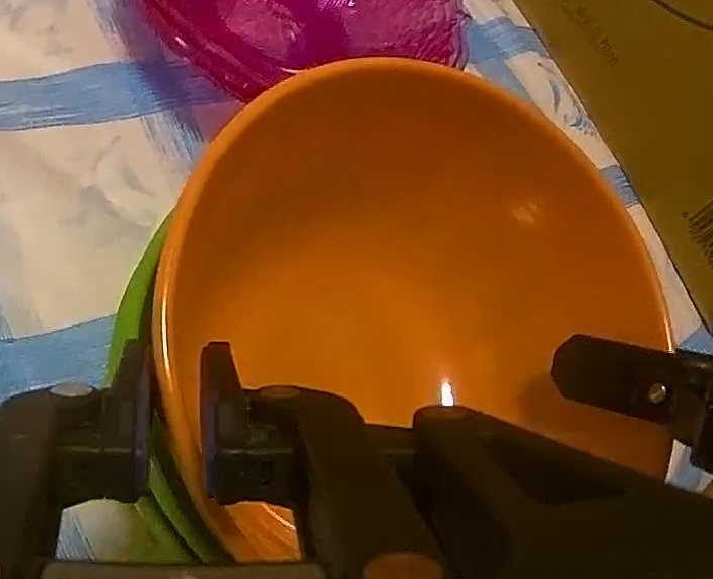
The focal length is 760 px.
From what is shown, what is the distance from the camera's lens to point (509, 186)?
21.4cm

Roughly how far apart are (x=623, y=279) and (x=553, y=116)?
0.272 m

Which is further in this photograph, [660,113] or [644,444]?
[660,113]

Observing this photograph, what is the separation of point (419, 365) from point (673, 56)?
0.304 m

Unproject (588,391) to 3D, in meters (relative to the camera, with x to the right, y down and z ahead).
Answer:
(0.065, 0.030, 0.203)

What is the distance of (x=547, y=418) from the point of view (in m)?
0.220

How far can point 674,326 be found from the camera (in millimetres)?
416

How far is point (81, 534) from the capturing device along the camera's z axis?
23.0 cm

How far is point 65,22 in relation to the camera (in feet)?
1.032

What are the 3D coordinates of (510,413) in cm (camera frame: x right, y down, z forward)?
(4.8, 3.8, 22.6)

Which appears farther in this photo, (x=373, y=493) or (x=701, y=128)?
(x=701, y=128)

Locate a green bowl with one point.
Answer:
[134,301]

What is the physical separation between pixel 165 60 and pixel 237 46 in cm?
3.7

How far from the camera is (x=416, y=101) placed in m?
0.196

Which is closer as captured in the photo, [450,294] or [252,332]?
[252,332]

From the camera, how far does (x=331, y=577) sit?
6.7 centimetres

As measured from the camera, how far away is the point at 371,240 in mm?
221

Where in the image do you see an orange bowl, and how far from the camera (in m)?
(403,259), 0.226 m

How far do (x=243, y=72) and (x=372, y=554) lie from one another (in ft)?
0.881
